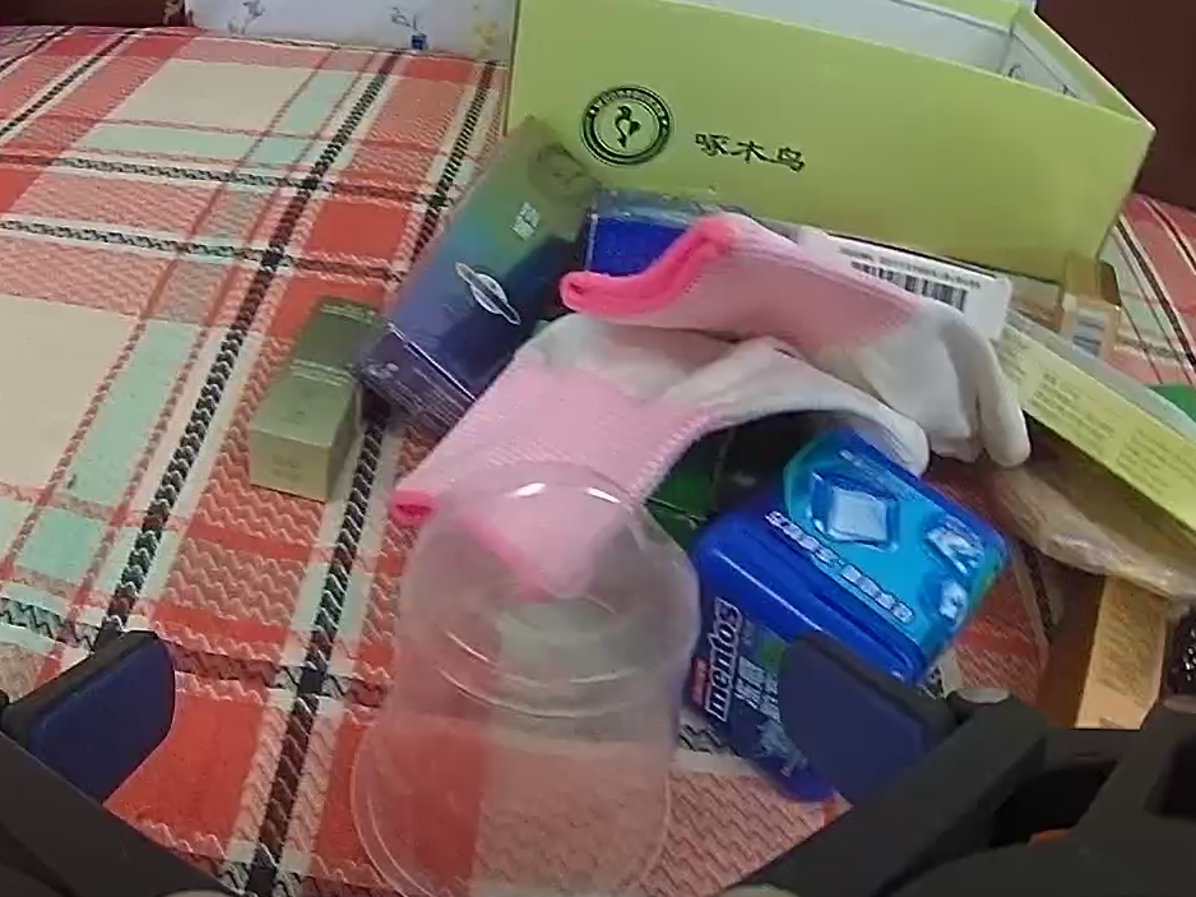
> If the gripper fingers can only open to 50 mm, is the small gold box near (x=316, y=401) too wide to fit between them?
no
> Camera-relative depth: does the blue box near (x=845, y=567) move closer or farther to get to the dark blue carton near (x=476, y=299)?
farther
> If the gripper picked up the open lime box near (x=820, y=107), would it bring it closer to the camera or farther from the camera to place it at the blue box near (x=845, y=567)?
closer
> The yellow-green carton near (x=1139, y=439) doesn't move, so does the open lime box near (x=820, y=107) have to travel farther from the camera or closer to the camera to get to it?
closer
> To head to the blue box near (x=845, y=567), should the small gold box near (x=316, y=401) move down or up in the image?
down
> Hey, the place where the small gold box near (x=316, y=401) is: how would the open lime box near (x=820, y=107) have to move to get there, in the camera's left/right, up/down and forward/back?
left 177 mm / down 115 mm / back 89 mm
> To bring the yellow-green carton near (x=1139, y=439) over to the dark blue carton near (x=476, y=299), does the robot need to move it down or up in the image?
up
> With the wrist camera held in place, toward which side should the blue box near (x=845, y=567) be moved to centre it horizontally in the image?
left
